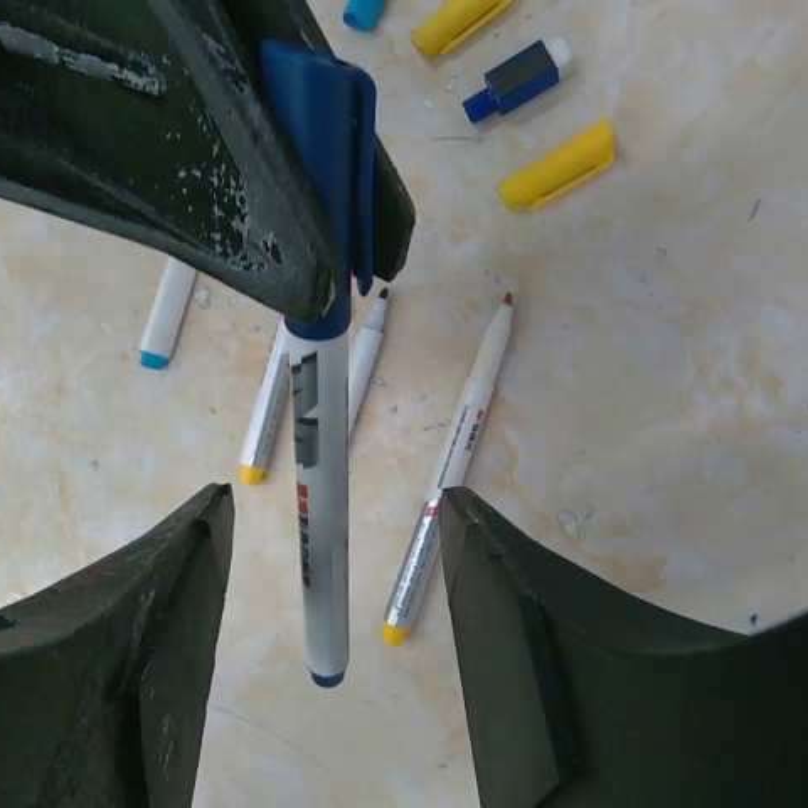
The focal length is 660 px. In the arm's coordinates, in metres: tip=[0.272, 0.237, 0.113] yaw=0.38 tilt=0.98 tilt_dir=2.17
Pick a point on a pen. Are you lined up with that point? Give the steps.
Pen: pixel (414, 573)
Spot straight below the gripper: (340, 499)
Offset right in the image ~ -0.002 m
Offset up in the image ~ -0.032 m
Image right, in the arm's axes = (cos(yaw), sin(yaw)) = (cos(0.38), sin(0.38)) = (0.929, 0.371)
Image up, in the arm's axes = (-sin(yaw), cos(yaw)) = (-0.371, 0.929)
Move = offset right * image right + offset up * image up = -0.002 * (0.929, 0.371) + (-0.032) * (-0.371, 0.929) = (0.010, -0.030) m
Goal = tip + move = (0.272, 0.237) + (0.010, -0.030) = (0.282, 0.207) m
Length of the move = sqrt(0.010**2 + (-0.030)**2) = 0.032 m
Lined up (within 0.02 m)? 0.032 >= 0.02, so no
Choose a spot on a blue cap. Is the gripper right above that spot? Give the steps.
Blue cap: pixel (320, 96)
Spot straight below the gripper: (340, 499)
Offset right in the image ~ 0.018 m, ignoring height (the point only appears left of the landing spot because of the viewpoint)
Offset up in the image ~ 0.056 m
Image right, in the arm's axes = (cos(yaw), sin(yaw)) = (cos(0.38), sin(0.38)) = (0.929, 0.371)
Image up, in the arm's axes = (-sin(yaw), cos(yaw)) = (-0.371, 0.929)
Move = offset right * image right + offset up * image up = 0.018 * (0.929, 0.371) + 0.056 * (-0.371, 0.929) = (-0.004, 0.059) m
Goal = tip + move = (0.272, 0.237) + (-0.004, 0.059) = (0.268, 0.296) m
Length of the move = sqrt((-0.004)**2 + 0.059**2) = 0.059 m
Lined up (within 0.02 m)? 0.059 >= 0.02, so no
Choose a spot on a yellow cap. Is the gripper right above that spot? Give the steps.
Yellow cap: pixel (586, 155)
Spot straight below the gripper: (340, 499)
Offset right in the image ~ 0.059 m
Offset up in the image ~ 0.112 m
Image right, in the arm's axes = (cos(yaw), sin(yaw)) = (cos(0.38), sin(0.38)) = (0.929, 0.371)
Image up, in the arm's axes = (-sin(yaw), cos(yaw)) = (-0.371, 0.929)
Move = offset right * image right + offset up * image up = 0.059 * (0.929, 0.371) + 0.112 * (-0.371, 0.929) = (0.013, 0.126) m
Goal = tip + move = (0.272, 0.237) + (0.013, 0.126) = (0.285, 0.363) m
Length of the move = sqrt(0.013**2 + 0.126**2) = 0.127 m
Lined up (within 0.02 m)? 0.127 >= 0.02, so no
